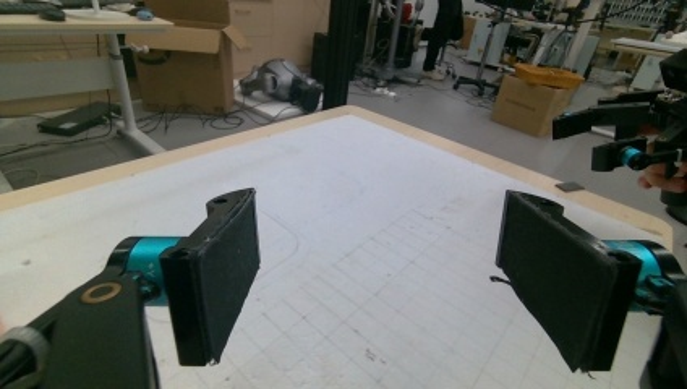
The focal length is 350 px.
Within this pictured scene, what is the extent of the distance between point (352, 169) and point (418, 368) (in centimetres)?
29.0

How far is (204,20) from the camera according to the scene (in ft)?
7.308

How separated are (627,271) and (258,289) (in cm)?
26.1

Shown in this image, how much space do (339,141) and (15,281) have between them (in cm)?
40.8

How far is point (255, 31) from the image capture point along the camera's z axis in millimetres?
2779

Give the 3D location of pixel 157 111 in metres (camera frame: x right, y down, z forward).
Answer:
(-1.204, -0.540, 2.266)

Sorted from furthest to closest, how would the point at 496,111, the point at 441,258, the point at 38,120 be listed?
1. the point at 496,111
2. the point at 38,120
3. the point at 441,258

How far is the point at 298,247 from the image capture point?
0.335 meters

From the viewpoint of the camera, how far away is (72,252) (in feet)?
0.976

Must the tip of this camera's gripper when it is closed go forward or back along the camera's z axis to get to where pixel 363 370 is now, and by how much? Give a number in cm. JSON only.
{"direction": "forward", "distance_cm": 12.2}

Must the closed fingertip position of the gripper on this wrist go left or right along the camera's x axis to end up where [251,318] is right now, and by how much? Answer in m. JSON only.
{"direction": "left", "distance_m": 0.078}

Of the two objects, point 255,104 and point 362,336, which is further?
point 255,104

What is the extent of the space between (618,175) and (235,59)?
2814 millimetres

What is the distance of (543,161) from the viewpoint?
7.510 feet

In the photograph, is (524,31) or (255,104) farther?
(524,31)

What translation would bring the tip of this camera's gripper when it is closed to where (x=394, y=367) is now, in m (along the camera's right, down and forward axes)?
(0.025, 0.111, 0.127)

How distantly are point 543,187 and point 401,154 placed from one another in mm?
224

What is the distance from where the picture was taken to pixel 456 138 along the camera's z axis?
8.093 ft

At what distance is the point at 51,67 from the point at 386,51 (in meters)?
2.936

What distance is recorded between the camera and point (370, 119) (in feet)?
2.346

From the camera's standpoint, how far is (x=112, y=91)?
208.0cm

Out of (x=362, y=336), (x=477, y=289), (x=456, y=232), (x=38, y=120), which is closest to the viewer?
(x=362, y=336)

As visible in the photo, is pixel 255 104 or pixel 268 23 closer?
pixel 255 104

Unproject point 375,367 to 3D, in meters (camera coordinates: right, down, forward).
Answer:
(0.021, 0.118, 0.239)

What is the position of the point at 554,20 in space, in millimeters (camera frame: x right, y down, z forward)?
(2283, -1884, 3771)

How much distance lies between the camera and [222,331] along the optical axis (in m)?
0.076

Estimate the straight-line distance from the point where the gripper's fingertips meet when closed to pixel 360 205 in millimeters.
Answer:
296
